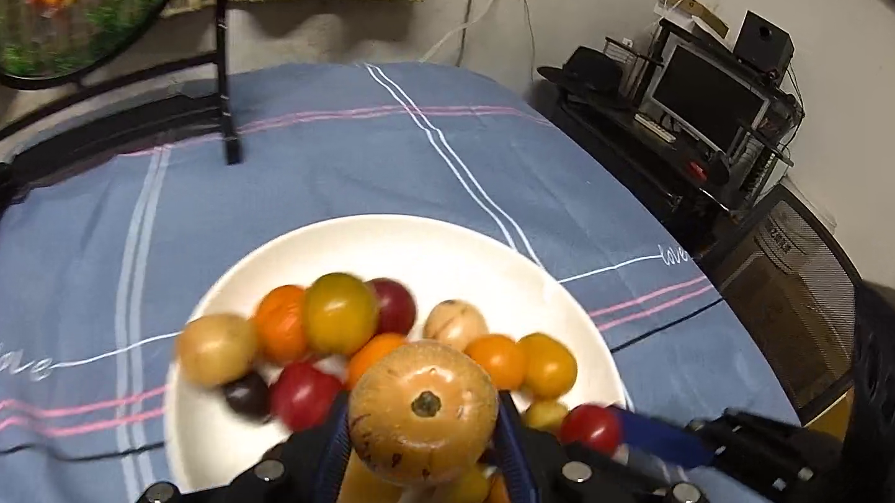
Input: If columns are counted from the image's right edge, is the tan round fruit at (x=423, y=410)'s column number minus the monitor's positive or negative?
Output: positive
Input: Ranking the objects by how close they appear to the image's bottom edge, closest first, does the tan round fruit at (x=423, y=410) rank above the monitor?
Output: yes
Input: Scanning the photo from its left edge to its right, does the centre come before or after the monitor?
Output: before
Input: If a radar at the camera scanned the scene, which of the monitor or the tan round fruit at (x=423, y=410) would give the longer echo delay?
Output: the monitor
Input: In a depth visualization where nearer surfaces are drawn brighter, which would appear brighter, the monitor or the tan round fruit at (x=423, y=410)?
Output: the tan round fruit
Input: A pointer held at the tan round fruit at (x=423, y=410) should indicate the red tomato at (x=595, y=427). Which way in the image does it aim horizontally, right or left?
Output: right
